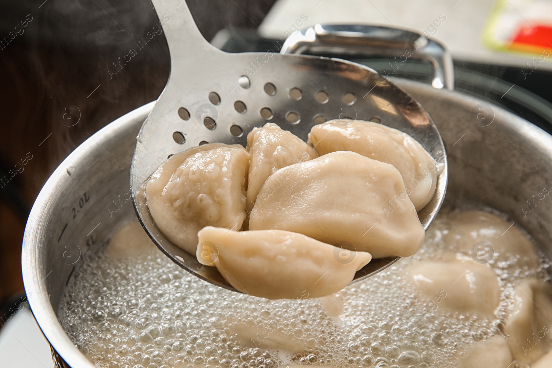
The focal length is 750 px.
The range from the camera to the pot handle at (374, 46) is 38.1 cm.
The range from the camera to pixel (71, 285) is 35.0 cm.
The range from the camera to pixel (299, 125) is 35.6 cm.
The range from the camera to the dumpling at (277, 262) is 27.8 cm.
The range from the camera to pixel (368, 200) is 29.7 cm.
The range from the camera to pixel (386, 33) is 37.8 cm.
